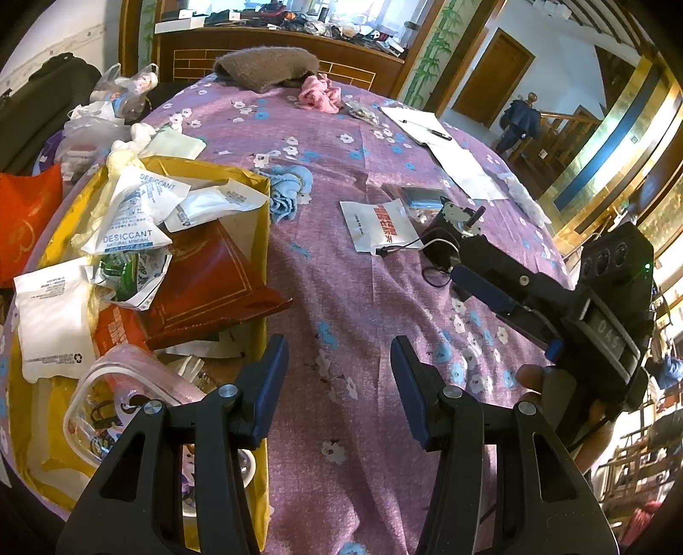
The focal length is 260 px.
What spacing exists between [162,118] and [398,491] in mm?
523

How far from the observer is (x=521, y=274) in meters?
0.11

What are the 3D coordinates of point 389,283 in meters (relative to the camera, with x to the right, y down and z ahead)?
(0.049, 0.003, 0.248)

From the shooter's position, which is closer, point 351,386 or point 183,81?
point 351,386

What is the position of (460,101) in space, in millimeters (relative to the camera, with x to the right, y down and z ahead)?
(2057, -2999, 3347)

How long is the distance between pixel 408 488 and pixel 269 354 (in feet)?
0.54

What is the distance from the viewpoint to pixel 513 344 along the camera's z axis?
0.27 m

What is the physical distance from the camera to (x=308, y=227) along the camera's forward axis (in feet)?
0.87

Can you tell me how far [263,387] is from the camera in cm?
8.1

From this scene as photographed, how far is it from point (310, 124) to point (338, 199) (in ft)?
0.60

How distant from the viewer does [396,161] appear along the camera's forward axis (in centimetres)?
39.8

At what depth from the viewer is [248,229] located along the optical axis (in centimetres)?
22.7

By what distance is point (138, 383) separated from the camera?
0.265ft

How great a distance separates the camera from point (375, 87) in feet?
3.19

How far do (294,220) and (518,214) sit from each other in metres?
0.50

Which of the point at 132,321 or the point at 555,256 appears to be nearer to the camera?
the point at 132,321

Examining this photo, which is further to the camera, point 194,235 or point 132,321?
point 194,235

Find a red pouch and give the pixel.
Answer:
[214,282]
